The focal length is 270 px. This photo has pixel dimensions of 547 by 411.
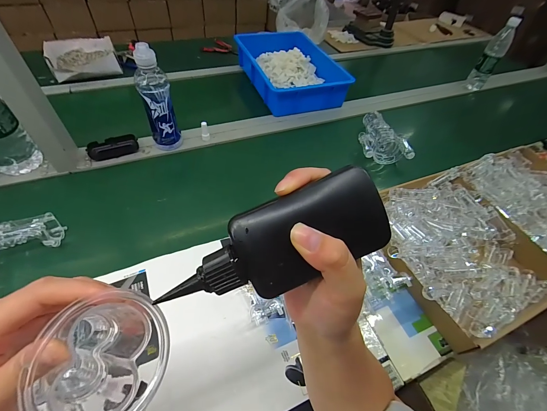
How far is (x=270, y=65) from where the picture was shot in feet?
3.16

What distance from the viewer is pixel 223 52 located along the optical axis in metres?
1.12

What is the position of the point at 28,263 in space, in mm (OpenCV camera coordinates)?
(-420, 100, 464)

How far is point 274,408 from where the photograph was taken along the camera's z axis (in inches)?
14.40

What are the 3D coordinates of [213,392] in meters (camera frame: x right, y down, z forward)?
(-0.084, 0.262, 0.373)

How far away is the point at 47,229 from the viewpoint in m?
0.51

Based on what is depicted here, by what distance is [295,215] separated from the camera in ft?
0.51

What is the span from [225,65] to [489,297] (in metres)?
1.09

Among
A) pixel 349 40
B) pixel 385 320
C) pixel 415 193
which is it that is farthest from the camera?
pixel 349 40

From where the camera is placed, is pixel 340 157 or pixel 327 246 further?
pixel 340 157

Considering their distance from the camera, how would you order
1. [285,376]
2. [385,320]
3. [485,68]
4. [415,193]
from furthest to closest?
[485,68] > [415,193] > [385,320] > [285,376]

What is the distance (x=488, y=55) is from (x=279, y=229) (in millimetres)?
1289

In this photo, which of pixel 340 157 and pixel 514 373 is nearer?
pixel 514 373

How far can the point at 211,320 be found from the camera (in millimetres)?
428

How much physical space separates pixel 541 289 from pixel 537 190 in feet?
0.88

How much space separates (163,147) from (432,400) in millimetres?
827

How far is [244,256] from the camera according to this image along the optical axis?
0.15 m

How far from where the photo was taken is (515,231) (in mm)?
537

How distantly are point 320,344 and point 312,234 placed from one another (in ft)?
0.38

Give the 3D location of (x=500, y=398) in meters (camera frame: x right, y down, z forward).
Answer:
(0.468, 0.397, 0.541)

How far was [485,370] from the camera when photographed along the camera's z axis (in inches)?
21.99

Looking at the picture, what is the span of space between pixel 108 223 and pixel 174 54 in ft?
2.17

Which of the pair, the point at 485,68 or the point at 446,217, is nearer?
the point at 446,217
